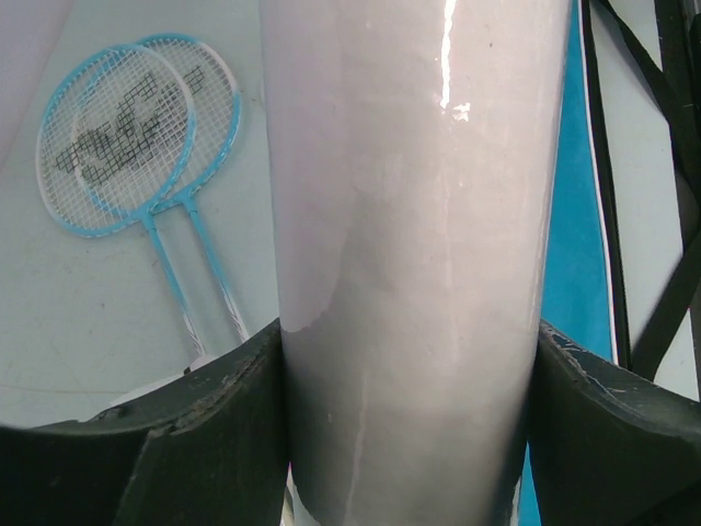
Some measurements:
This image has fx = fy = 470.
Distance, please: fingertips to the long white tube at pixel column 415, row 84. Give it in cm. 9
